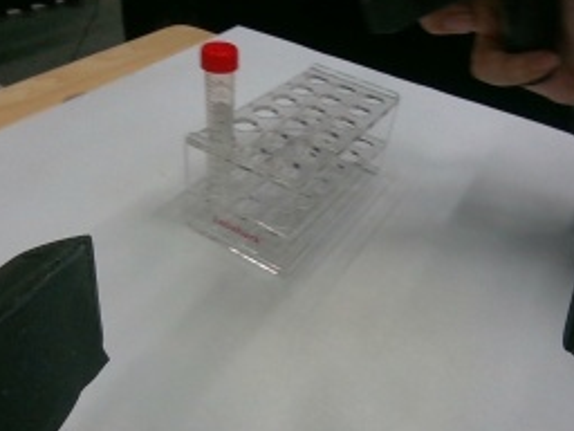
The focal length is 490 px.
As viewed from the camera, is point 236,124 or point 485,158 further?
point 485,158

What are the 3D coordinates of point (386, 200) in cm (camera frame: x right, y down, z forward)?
(8.0, -1.1, 39.2)

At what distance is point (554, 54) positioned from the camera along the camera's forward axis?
26.0 cm

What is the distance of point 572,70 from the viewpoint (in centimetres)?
26.6

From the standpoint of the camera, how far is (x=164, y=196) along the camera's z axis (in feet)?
1.193

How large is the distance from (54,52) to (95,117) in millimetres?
1729

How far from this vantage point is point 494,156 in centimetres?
46.3

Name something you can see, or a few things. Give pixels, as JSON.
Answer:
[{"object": "clear rack", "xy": [294, 171]}]

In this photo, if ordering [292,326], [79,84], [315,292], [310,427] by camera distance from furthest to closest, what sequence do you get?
1. [79,84]
2. [315,292]
3. [292,326]
4. [310,427]

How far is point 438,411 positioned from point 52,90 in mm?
471

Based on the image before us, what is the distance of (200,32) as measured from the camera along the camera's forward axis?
671 millimetres

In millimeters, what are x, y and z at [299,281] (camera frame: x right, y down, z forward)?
(8, 43, 313)

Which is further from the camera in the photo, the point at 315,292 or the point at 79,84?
the point at 79,84

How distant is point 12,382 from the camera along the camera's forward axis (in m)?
0.062

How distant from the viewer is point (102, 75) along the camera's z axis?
544mm

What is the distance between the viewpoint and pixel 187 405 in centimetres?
23.8

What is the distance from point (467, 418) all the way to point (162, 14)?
150.6 cm

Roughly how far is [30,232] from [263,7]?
115.7 cm
